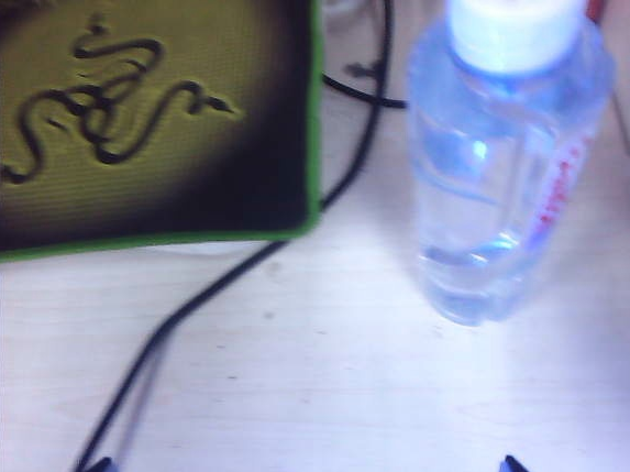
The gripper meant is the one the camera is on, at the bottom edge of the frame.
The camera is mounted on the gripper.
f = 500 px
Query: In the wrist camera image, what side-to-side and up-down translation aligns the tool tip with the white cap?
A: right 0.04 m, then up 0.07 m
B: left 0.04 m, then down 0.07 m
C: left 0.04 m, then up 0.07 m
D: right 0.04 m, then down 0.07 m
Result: A
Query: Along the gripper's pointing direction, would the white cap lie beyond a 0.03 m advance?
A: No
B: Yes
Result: B
